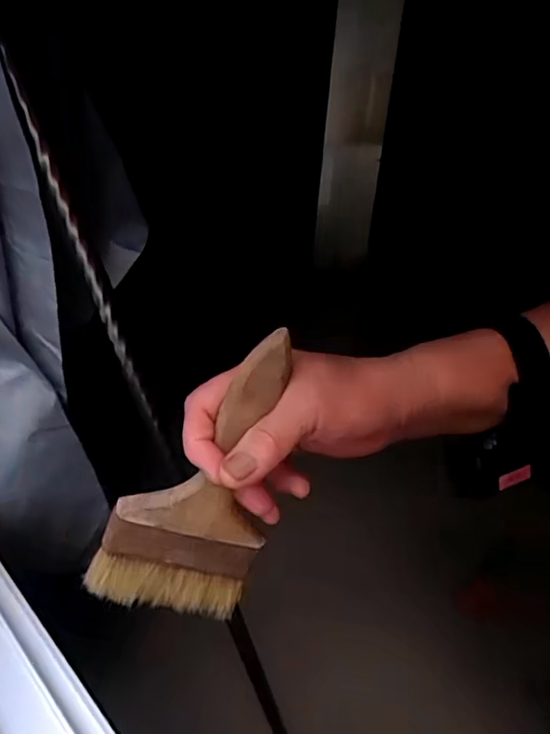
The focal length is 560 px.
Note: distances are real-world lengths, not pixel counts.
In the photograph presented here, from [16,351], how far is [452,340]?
29.9 centimetres

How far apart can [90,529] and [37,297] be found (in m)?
0.26

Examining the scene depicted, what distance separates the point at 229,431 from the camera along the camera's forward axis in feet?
0.98

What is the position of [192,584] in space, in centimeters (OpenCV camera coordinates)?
(-5.2, 13.6, 34.9)

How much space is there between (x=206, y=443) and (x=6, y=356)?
0.19 metres

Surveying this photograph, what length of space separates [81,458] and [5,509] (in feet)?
0.23

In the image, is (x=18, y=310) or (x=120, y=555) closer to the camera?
(x=120, y=555)

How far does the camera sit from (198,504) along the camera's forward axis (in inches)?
12.60

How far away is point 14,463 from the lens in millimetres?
432

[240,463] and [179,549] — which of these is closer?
[240,463]

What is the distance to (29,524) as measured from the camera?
0.49 metres

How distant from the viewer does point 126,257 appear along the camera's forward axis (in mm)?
590

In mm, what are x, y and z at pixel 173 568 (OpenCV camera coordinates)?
(-63, 125, 343)

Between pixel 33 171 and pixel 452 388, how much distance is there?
288 mm

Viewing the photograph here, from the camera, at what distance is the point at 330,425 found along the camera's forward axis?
299mm

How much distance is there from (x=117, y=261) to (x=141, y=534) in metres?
0.35

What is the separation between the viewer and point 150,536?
32.6 centimetres

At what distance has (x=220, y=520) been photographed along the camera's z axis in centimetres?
32.7

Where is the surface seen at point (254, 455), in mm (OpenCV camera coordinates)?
(-10, 45, 285)

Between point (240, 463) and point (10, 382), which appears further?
point (10, 382)

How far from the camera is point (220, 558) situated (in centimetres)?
34.3

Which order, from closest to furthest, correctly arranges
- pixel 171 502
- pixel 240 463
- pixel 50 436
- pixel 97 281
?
1. pixel 240 463
2. pixel 171 502
3. pixel 97 281
4. pixel 50 436

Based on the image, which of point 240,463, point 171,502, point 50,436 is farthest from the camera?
point 50,436
